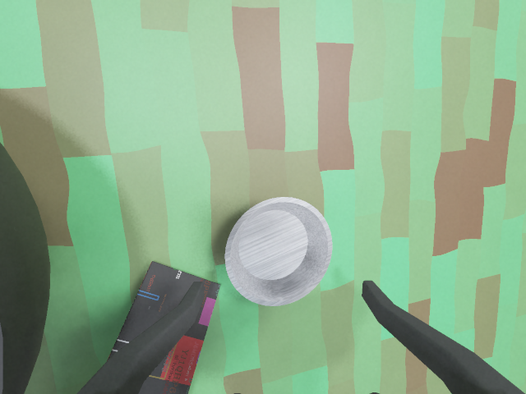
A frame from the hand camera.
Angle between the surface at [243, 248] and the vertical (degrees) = 89
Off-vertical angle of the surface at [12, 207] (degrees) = 11
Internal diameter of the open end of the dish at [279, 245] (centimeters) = 7.2
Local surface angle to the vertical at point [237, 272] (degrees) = 27
